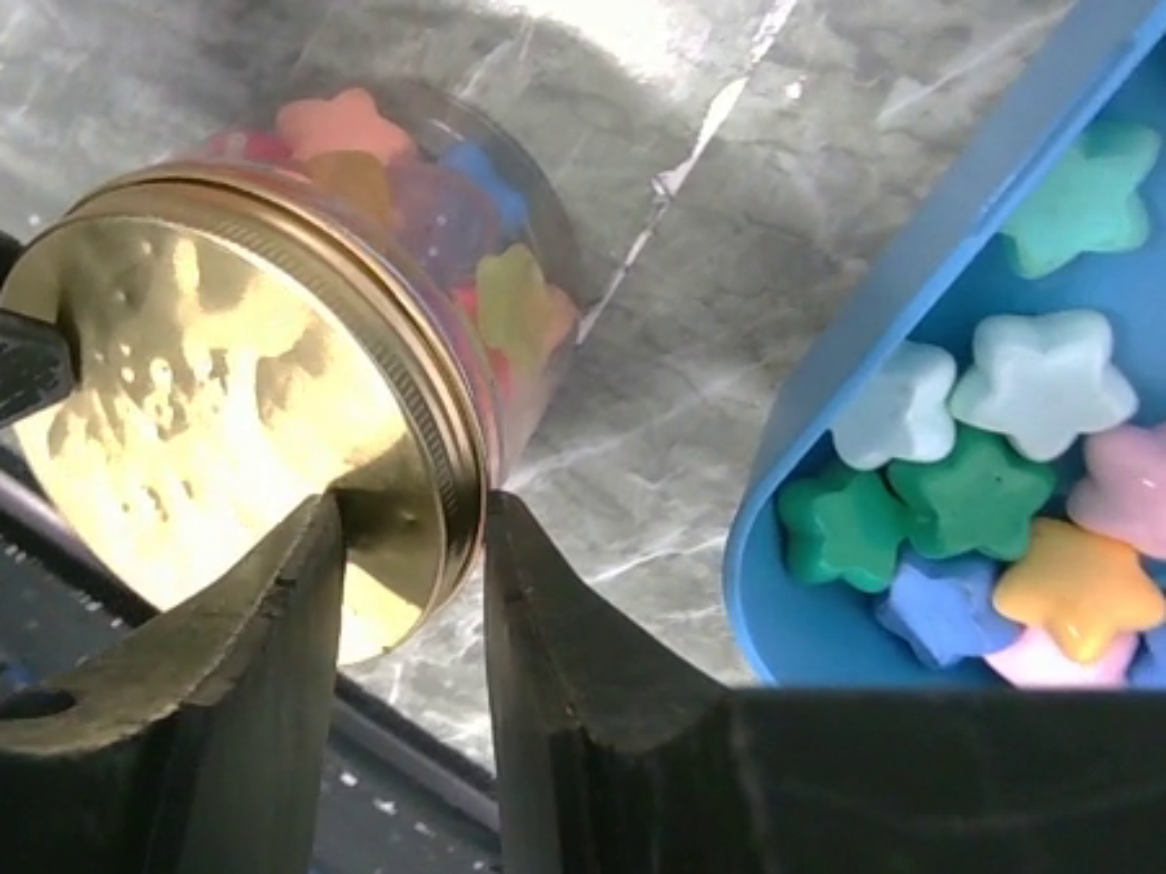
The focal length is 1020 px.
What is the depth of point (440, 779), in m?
0.291
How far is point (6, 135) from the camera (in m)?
0.231
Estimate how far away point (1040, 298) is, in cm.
15.2
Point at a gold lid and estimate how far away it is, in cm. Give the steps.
Location: (262, 373)
Endpoints: (74, 210), (414, 624)
Span in the image = √((414 − 74)² + (624 − 210)²) = 536 px
Actual span ≈ 7.8 cm
Depth = focal length × actual span ÷ span in the image = 1020 × 7.8 ÷ 536 = 14.8 cm
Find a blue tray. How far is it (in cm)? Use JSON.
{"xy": [1113, 60], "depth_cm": 10.3}
